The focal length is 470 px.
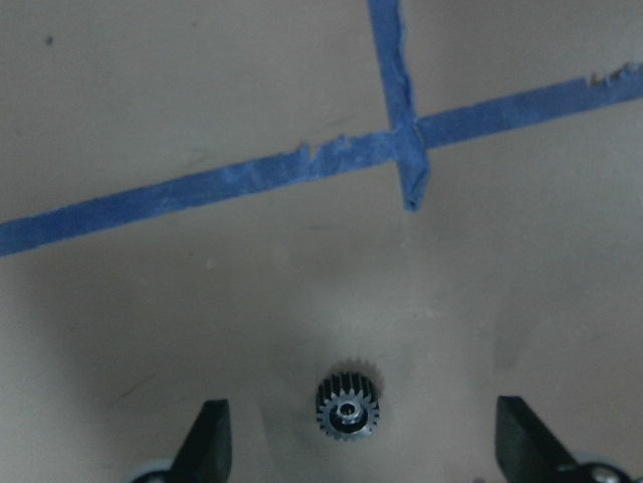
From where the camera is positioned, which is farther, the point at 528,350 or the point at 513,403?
the point at 528,350

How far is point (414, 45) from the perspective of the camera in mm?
134

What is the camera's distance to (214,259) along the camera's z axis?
15.1 cm

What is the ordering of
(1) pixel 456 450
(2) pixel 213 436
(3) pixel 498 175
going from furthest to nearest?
(1) pixel 456 450 → (3) pixel 498 175 → (2) pixel 213 436

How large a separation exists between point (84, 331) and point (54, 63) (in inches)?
3.34

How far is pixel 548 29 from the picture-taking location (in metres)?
0.134

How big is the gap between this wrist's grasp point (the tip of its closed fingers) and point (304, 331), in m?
0.033

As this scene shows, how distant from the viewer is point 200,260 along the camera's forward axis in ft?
0.495

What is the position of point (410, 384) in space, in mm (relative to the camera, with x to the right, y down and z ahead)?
(31, 51, 168)

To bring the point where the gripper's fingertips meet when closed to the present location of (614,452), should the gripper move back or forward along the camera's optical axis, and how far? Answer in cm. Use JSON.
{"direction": "forward", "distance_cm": 2.0}

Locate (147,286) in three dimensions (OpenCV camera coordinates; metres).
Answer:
(-0.058, 0.014, 0.153)

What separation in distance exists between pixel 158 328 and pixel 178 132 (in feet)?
0.217

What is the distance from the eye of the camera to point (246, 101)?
13.7 cm

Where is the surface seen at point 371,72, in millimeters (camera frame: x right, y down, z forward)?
(14, -50, 136)

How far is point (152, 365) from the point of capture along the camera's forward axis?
16.2 centimetres

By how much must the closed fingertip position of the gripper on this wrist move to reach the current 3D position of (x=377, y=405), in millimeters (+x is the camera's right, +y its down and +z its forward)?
(6, 0, 5)

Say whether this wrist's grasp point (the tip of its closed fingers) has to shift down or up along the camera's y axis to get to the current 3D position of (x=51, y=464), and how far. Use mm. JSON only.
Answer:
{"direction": "down", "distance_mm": 25}

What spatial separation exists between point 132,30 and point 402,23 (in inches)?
2.99

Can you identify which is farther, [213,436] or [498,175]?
[498,175]

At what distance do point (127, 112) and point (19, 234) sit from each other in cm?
5.3

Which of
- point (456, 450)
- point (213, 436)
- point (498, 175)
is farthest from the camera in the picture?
point (456, 450)

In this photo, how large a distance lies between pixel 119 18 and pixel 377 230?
97 mm

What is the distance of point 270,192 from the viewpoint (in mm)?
145

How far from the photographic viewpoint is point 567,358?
0.167 m

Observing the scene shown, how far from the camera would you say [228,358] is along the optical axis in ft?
0.532

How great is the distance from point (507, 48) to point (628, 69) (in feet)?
0.123
